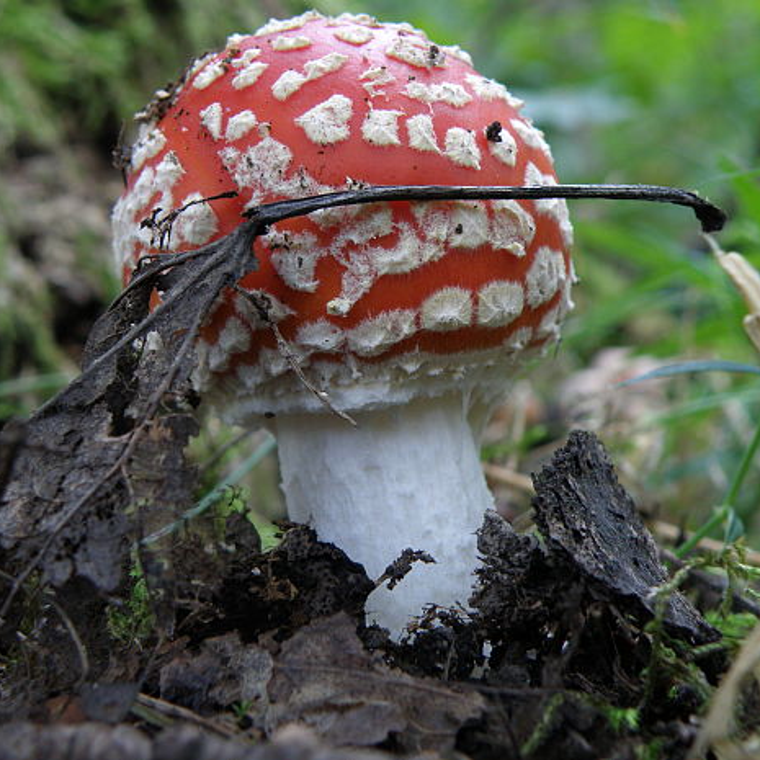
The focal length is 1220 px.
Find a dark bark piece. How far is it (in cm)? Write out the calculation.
Position in the image: (607, 536)
Endpoints: (551, 461), (693, 643)
Size in pixels = √((693 − 551)² + (643 − 461)²) = 231 px
Physical size ≈ 3.6 cm
Depth = focal length × physical size ÷ size in pixels = 1220 × 3.6 ÷ 231 = 19.0 cm
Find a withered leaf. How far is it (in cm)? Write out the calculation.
Position in the image: (362, 693)
Endpoints: (273, 666), (478, 718)
Size in pixels = √((478 − 273)² + (718 − 666)²) = 211 px
Physical size ≈ 2.9 cm
Depth = focal length × physical size ÷ size in pixels = 1220 × 2.9 ÷ 211 = 16.8 cm
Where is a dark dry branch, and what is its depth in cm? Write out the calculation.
Position in the image: (461, 192)
Endpoints: (245, 211), (719, 208)
Size in pixels = √((719 − 245)² + (211 − 208)²) = 474 px
Physical size ≈ 7.3 cm
Depth = focal length × physical size ÷ size in pixels = 1220 × 7.3 ÷ 474 = 18.8 cm
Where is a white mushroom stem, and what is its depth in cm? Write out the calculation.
Position in the image: (391, 496)
Endpoints: (321, 414), (471, 590)
Size in pixels = √((471 − 321)² + (590 − 414)²) = 231 px
Physical size ≈ 4.1 cm
Depth = focal length × physical size ÷ size in pixels = 1220 × 4.1 ÷ 231 = 21.7 cm
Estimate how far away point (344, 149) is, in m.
0.193
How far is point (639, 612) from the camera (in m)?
0.179
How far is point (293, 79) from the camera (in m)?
0.198
